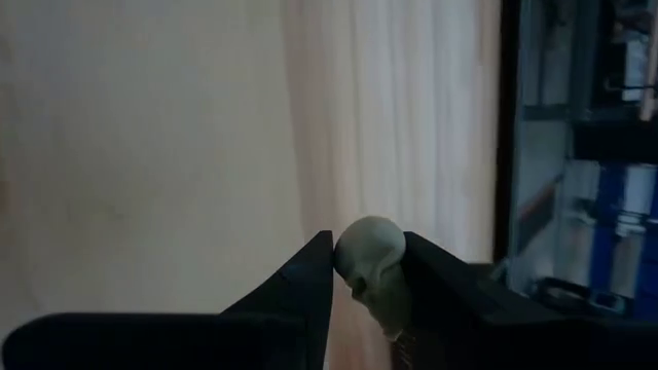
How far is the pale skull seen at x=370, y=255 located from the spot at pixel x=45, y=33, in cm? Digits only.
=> 12
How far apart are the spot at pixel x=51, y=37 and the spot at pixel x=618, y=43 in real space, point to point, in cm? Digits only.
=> 292
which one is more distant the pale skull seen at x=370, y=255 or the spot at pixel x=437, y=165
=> spot at pixel x=437, y=165
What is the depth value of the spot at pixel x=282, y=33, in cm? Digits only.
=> 16
